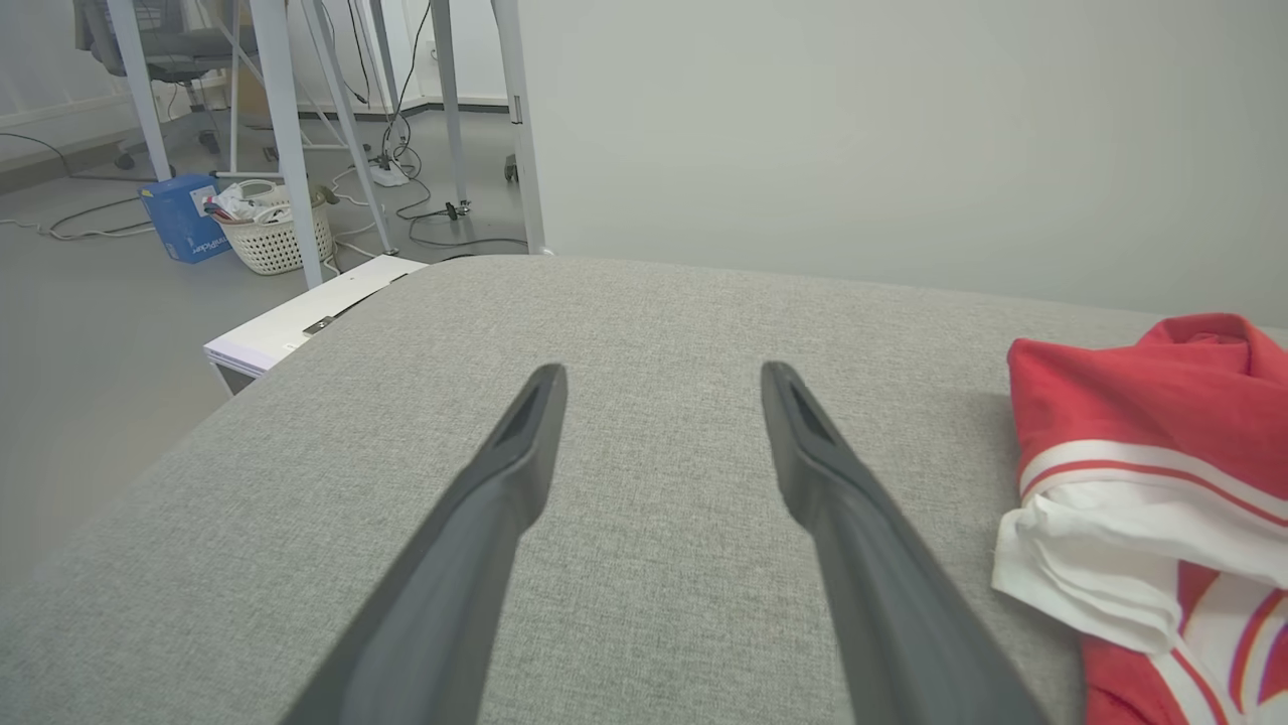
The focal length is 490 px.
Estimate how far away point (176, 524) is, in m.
0.222
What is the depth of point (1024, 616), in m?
0.180
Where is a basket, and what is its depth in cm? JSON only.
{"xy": [262, 240], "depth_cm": 116.6}
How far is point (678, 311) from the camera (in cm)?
36.0
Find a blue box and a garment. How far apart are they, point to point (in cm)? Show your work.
Blue box: at (194, 240), depth ≈ 125.3 cm
Garment: at (1142, 537), depth ≈ 16.3 cm
Offset in the image plane ≈ 141.0 cm
Depth offset = 125.3 - 16.3 = 109.0 cm
Distance = √(offset in the image plane² + depth offset²) = √(141.0² + 109.0²) = 178.2 cm
